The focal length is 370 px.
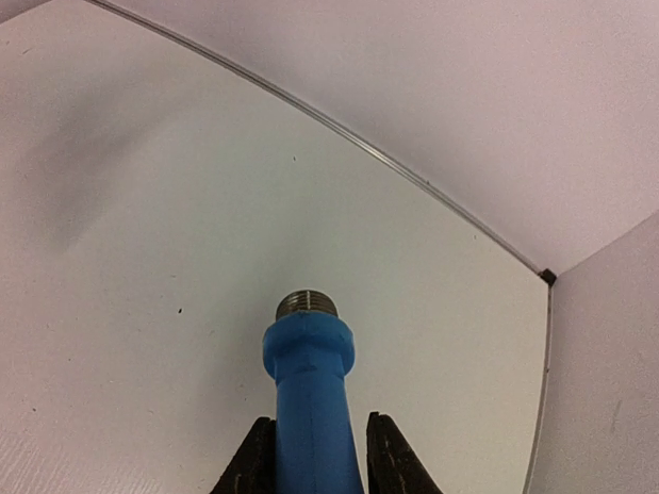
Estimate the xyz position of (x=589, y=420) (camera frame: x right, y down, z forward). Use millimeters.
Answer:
(337, 223, 356)

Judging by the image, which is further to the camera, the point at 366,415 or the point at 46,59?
the point at 46,59

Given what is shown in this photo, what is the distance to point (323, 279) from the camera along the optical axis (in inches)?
15.63

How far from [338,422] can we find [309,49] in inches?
21.71

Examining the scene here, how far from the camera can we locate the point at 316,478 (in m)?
0.065

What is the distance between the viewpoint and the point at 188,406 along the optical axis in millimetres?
277

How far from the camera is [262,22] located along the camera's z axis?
50.0 cm

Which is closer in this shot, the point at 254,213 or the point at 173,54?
the point at 254,213

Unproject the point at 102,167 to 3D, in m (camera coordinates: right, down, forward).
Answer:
(-0.257, -0.090, 0.356)

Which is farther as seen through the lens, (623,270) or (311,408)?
(623,270)

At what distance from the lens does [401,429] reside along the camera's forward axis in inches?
13.37

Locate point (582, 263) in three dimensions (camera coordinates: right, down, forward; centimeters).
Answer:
(45.1, 2.9, 54.7)

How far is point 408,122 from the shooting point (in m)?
0.533

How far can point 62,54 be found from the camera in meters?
0.416

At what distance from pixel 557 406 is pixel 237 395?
0.428 metres

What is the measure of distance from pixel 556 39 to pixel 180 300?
1.737 ft

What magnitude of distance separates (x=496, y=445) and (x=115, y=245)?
482 millimetres

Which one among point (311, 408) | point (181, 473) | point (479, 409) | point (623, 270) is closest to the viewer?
point (311, 408)

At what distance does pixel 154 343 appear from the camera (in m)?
0.293

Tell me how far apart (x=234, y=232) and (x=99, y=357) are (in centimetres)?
18.9

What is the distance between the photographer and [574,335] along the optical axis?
18.61 inches

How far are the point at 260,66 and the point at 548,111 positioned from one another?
456 millimetres

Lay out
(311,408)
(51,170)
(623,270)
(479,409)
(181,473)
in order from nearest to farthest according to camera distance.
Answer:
(311,408), (181,473), (51,170), (479,409), (623,270)
